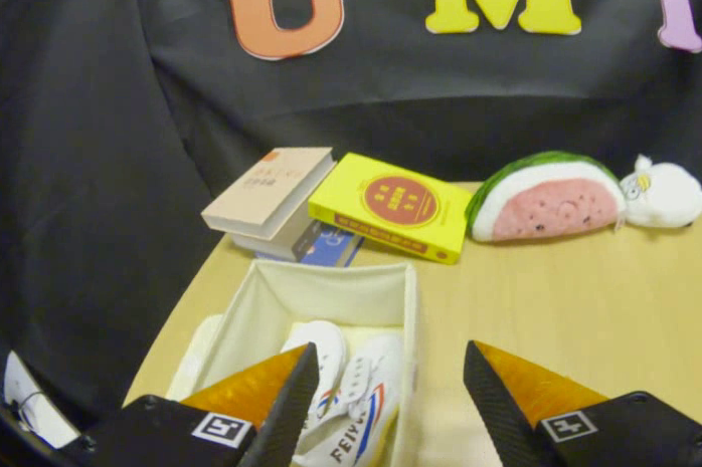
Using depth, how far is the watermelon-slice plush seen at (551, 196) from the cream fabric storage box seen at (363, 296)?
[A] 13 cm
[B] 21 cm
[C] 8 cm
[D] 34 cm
[D]
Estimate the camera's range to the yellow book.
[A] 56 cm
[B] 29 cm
[A]
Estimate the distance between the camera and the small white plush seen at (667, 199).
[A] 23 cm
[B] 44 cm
[B]
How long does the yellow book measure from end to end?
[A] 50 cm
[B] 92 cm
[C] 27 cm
[C]
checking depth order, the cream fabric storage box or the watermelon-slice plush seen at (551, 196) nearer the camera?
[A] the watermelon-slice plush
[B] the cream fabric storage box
[B]
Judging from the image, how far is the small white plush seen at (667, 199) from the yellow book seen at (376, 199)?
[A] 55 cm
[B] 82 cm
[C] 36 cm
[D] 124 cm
[A]
